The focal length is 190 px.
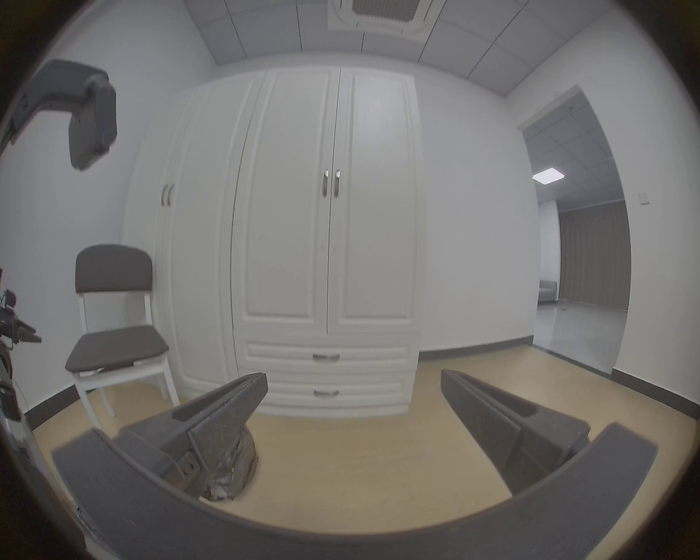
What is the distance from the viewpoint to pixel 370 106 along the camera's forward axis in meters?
0.676

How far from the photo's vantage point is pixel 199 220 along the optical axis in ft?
2.153

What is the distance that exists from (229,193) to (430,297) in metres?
1.343

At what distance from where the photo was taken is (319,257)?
0.711m

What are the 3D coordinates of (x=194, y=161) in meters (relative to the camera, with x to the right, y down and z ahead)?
(-0.725, -0.550, 0.630)

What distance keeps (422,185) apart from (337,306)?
2.012ft

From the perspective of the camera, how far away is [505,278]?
134.3cm

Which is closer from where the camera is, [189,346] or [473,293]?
[189,346]

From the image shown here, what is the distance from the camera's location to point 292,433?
2.167 ft

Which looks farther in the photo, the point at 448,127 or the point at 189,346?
the point at 448,127

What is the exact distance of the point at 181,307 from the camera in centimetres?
67.5

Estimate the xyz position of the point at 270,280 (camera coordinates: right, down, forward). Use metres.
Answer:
(-0.310, 0.001, 0.702)

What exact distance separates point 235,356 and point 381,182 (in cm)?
95.5

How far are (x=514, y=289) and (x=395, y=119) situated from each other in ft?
5.422

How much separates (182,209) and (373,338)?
102.0 cm

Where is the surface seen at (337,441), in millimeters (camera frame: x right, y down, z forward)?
(-54, 669, 636)

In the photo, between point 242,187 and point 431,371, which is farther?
point 431,371

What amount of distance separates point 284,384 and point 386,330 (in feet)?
1.641

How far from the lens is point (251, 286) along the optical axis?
27.45 inches

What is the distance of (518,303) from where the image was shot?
1378mm

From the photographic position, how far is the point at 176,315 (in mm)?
676
